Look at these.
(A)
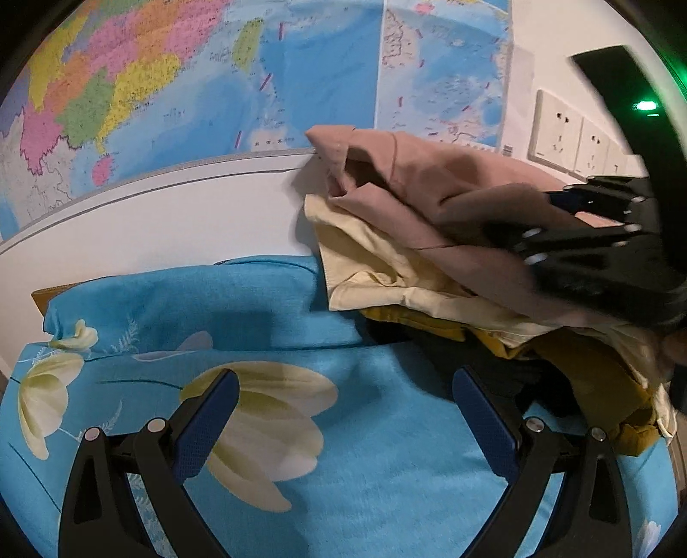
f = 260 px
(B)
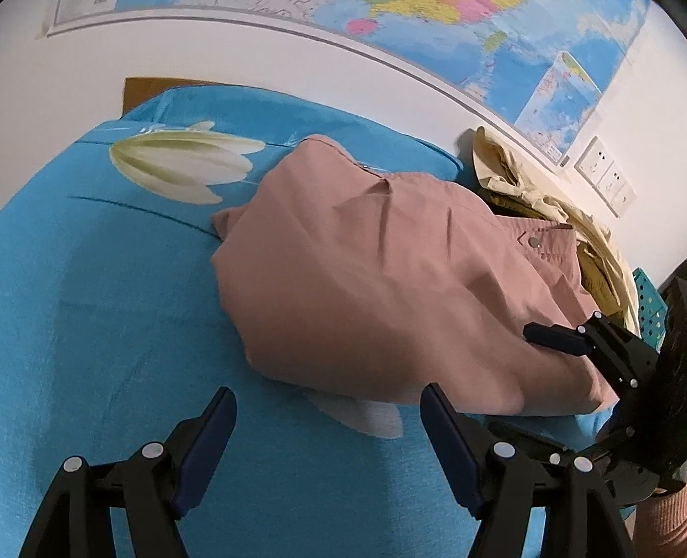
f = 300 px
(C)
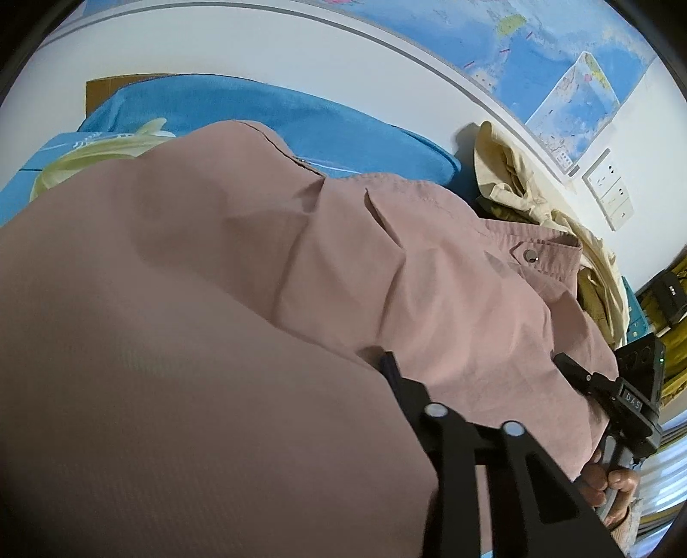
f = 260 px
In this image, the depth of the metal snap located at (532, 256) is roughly 226 mm.
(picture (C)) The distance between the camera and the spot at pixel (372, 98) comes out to 234 mm.
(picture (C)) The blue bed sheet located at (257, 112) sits 224 mm from the camera.
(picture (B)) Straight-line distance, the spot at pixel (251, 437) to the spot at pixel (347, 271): 90 mm.
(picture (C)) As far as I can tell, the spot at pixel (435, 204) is 182 mm from the camera.
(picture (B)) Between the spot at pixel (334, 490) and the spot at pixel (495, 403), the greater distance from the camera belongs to the spot at pixel (495, 403).
